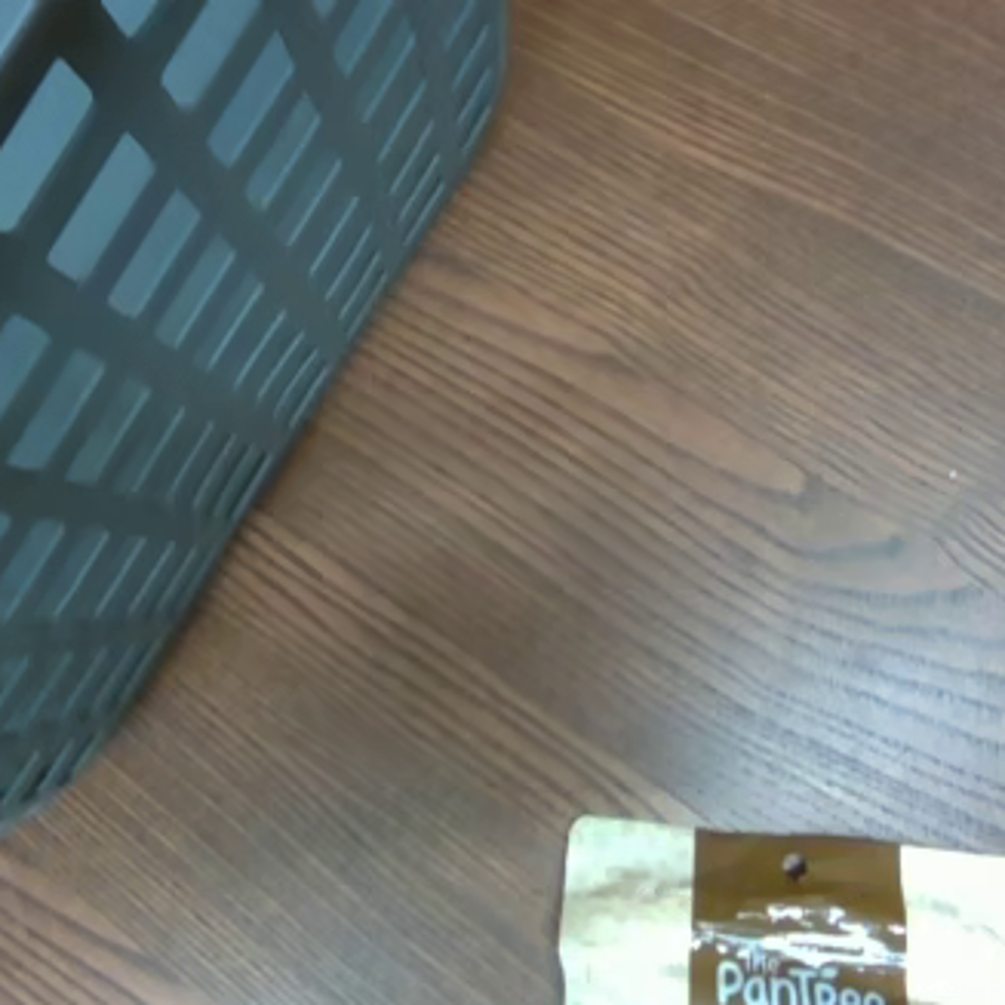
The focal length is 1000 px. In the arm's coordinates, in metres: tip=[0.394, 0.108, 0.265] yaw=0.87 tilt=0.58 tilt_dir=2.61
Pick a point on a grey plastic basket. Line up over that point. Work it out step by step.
Grey plastic basket: at (1, 235)
Going straight down, the gripper lands at: (553, 731)
Gap right in the image ≈ -0.078 m
Gap up in the image ≈ 0.090 m
Image right, in the arm's axes = (cos(yaw), sin(yaw)) = (cos(0.87), sin(0.87)) = (0.645, 0.764)
Image up, in the arm's axes = (-sin(yaw), cos(yaw)) = (-0.764, 0.645)
Move = gap right · image right + gap up · image up = -0.078 · (0.645, 0.764) + 0.090 · (-0.764, 0.645) = (-0.119, -0.002) m
New position = tip + move = (0.394, 0.108) + (-0.119, -0.002) = (0.275, 0.106) m
Length of the move = √((-0.119)² + (-0.002)²) = 0.119 m
Lined up before the move (within 0.02 m)? 0.119 ≥ 0.02, so no
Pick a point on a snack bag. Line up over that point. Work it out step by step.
Snack bag: at (788, 963)
Going straight down, the gripper lands at: (553, 731)
Gap right in the image ≈ 0.080 m
Gap up in the image ≈ -0.075 m
Image right, in the arm's axes = (cos(yaw), sin(yaw)) = (cos(0.87), sin(0.87)) = (0.645, 0.764)
Image up, in the arm's axes = (-sin(yaw), cos(yaw)) = (-0.764, 0.645)
Move = gap right · image right + gap up · image up = 0.080 · (0.645, 0.764) + (-0.075) · (-0.764, 0.645) = (0.109, 0.013) m
New position = tip + move = (0.394, 0.108) + (0.109, 0.013) = (0.503, 0.121) m
Length of the move = √(0.109² + 0.013²) = 0.110 m
Lined up before the move (within 0.02 m)? 0.110 ≥ 0.02, so no
